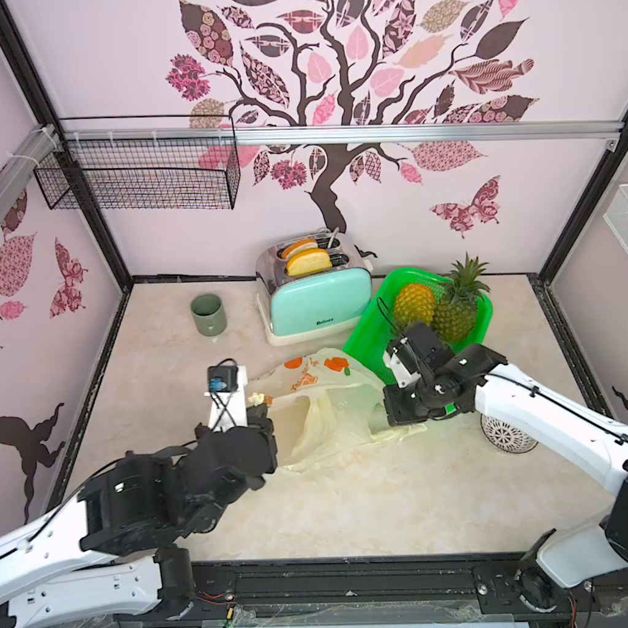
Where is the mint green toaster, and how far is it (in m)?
(318, 307), 0.986 m
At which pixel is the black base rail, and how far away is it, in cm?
(305, 592), 76.3 cm
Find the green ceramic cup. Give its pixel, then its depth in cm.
(207, 310), 108.0 cm
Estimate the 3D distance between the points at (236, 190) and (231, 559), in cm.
72.2
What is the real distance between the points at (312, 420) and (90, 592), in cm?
43.3
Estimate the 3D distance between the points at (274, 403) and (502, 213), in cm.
77.2
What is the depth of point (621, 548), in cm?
47.1
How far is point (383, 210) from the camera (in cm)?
112.5
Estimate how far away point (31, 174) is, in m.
0.82
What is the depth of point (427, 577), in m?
0.78
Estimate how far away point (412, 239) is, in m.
1.20
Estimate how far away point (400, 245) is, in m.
1.21
